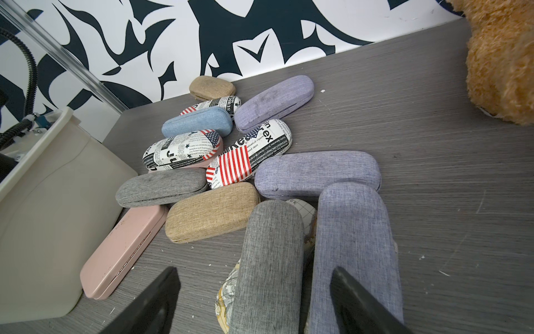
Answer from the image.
To grasp the map case @ 228,292, the jaws have to slide left.
Between the grey case @ 269,260 and the lilac case @ 355,231, the end effector is closest to the grey case.
From where the picture was taken, the map case @ 228,292 is about 203 millimeters away.
In the wrist view, the vertical jog that puts the tool tip in line with the map case @ 228,292 is 115 millimeters down.
